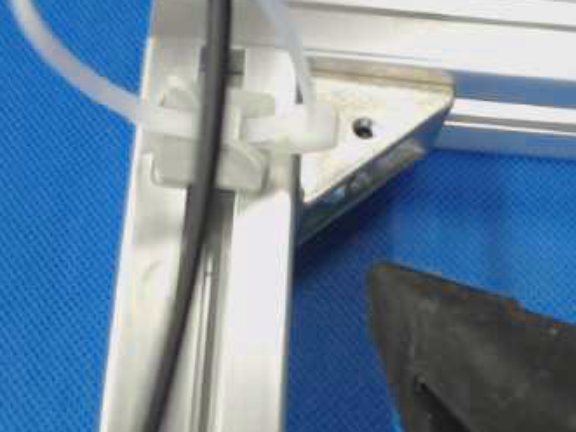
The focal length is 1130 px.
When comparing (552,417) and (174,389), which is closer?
(552,417)

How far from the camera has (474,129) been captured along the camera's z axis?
0.225 m

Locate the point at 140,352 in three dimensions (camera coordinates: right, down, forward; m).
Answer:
(-0.024, 0.022, 0.184)

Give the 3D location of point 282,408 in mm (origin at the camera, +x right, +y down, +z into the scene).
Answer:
(-1, 31, 182)

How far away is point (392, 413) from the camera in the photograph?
8.19 inches

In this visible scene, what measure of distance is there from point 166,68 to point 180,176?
0.025 meters

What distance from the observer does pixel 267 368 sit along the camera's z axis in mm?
183

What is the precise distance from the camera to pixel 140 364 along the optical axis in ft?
0.602

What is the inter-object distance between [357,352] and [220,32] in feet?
0.215

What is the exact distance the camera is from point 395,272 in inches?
5.64

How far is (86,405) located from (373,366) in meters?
0.053

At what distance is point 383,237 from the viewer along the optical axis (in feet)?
0.737

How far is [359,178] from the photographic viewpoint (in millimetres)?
211

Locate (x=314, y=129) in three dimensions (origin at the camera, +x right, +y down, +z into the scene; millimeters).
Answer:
(4, -14, 189)

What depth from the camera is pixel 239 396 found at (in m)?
0.181

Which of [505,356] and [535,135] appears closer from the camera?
[505,356]

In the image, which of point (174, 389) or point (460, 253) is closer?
point (174, 389)

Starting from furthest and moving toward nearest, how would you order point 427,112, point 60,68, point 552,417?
point 427,112
point 60,68
point 552,417

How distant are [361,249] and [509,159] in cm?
3.8

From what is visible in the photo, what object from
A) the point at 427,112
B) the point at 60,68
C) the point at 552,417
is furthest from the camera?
the point at 427,112

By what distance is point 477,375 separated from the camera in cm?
11.4

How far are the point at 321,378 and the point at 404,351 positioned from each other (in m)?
0.072
